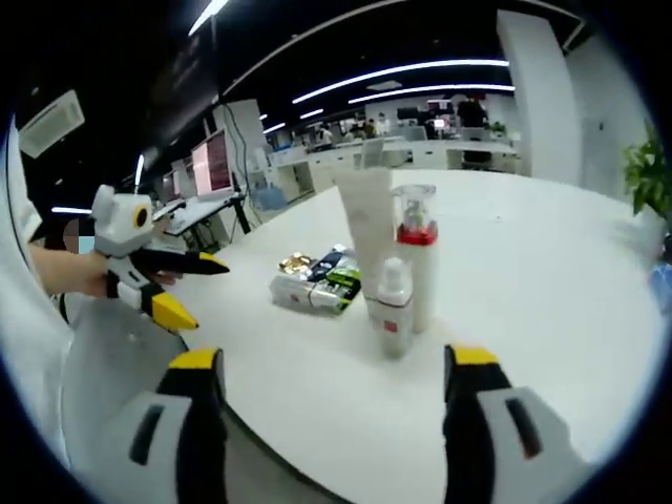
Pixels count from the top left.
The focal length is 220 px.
the surface at (x=422, y=257) camera distance (m) = 0.192
3D distance between the surface at (x=513, y=219) and the surface at (x=469, y=152) (m) = 3.036
Euclidean distance the surface at (x=354, y=356) to the surface at (x=227, y=134) (m) = 0.730
camera-to-surface at (x=469, y=152) distance (m) = 2.585
the surface at (x=422, y=257) to the surface at (x=444, y=118) straight line (m) = 5.073
farther-by the surface at (x=227, y=134) vs the surface at (x=513, y=219) (m) = 0.195
depth reading for the surface at (x=444, y=118) (m) = 3.674
